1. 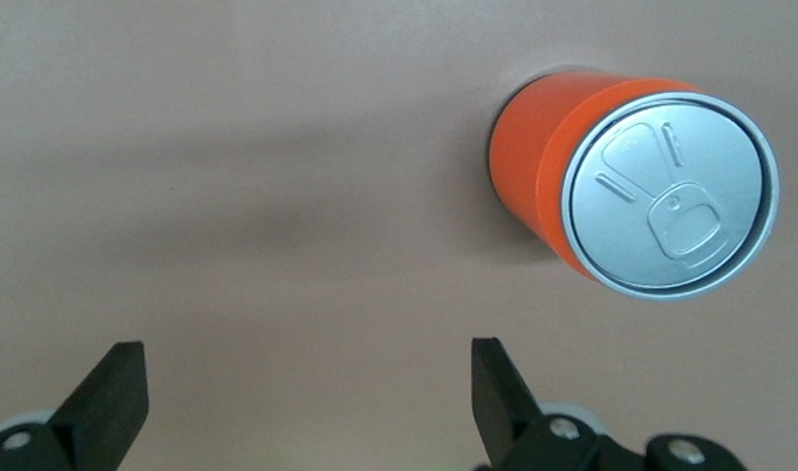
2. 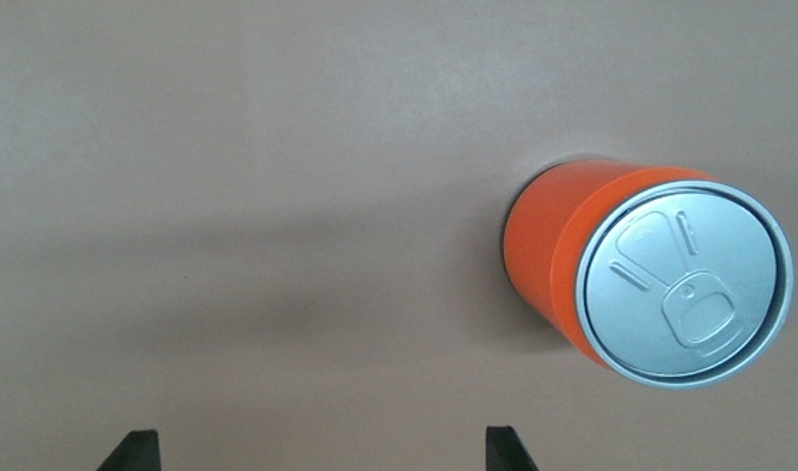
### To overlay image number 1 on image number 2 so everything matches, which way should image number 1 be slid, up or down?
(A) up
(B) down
B

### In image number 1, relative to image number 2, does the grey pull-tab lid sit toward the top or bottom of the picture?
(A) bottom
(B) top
B

